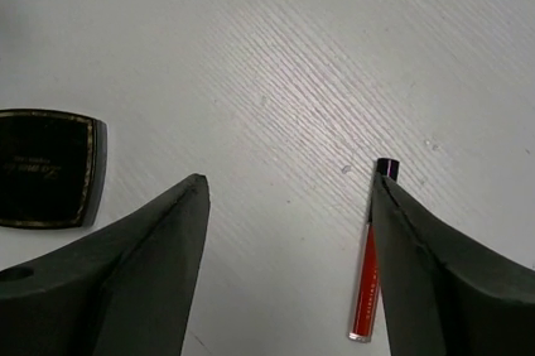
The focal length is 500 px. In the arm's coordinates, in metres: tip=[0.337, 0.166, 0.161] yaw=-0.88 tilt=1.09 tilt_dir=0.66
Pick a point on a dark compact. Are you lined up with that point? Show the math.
Dark compact: pixel (39, 162)
Where the gripper would land, going straight down: (287, 209)
Error right in the image ≈ -0.137 m
Error up in the image ≈ 0.024 m
Image right, in the arm's axes = (cos(yaw), sin(yaw)) = (cos(-0.88), sin(-0.88)) = (0.637, -0.771)
Image up, in the arm's axes = (-sin(yaw), cos(yaw)) = (0.771, 0.637)
Move = error right · image right + error up · image up = -0.137 · (0.637, -0.771) + 0.024 · (0.771, 0.637) = (-0.069, 0.121) m
Goal = tip + move = (0.337, 0.166) + (-0.069, 0.121) = (0.268, 0.287) m
Length of the move = √((-0.069)² + 0.121²) = 0.139 m
Lined up (within 0.02 m)? 0.139 ≥ 0.02, so no
